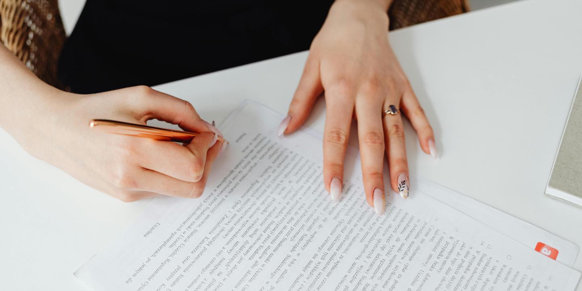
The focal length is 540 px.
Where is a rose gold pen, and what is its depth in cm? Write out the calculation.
Position in the image: (144, 131)
Endpoints: (89, 124), (224, 141)
Span in pixels = sqrt((224 - 89)^2 + (141 - 124)^2) = 136 px
True span: about 13.0 cm
Distance from the camera = focal length * true span / span in pixels = 540 * 13.0 / 136 = 51.6 cm
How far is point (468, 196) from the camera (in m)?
0.584
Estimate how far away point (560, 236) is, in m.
0.549
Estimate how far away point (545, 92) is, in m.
0.671
